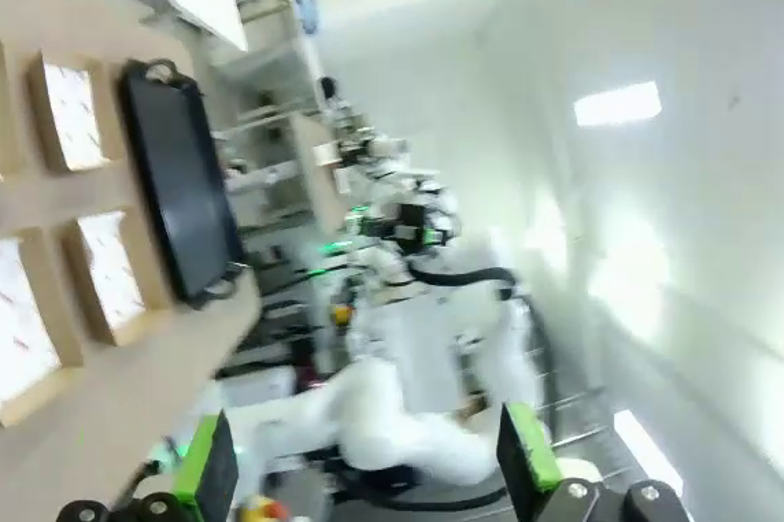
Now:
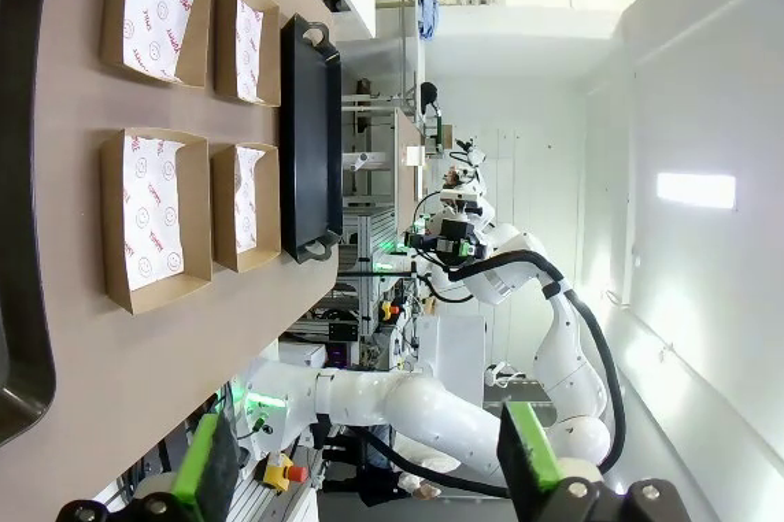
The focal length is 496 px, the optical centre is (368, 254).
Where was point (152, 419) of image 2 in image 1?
hidden
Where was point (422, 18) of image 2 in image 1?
[303, 16]
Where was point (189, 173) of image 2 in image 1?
[36, 265]
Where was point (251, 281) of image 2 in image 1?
[145, 346]
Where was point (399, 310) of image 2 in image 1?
[350, 309]
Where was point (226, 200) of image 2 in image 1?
[85, 278]
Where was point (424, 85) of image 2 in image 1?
[322, 80]
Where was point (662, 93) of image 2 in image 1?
[559, 24]
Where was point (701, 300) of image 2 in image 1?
[651, 215]
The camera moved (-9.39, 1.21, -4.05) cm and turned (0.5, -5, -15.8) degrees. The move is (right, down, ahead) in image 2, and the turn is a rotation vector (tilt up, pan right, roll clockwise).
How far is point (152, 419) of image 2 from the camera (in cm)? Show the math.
In image 1: hidden, so can't triangulate
Depth by eye: about 41.3 cm
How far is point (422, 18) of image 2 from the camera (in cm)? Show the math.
In image 1: (303, 16)
Lens distortion: too large to triangulate
Depth by eye: about 328.2 cm
